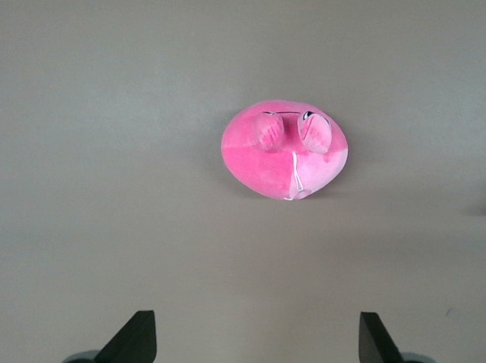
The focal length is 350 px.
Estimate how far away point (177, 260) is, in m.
0.636
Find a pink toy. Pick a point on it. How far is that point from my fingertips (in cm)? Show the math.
Where the fingertips would meet: at (257, 332), depth ≈ 16.4 cm
Pink toy: at (283, 147), depth ≈ 45.5 cm
Forward = object depth - fingertip depth = 45.5 - 16.4 = 29.1 cm
Right of the fingertips ≈ 1.5 cm
Down from the fingertips ≈ -13.5 cm
Straight-line distance = √(forward² + right² + down²) = √(29.1² + 1.5² + (-13.5)²) = 32.1 cm
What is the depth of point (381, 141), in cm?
59.5
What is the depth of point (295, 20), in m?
0.564
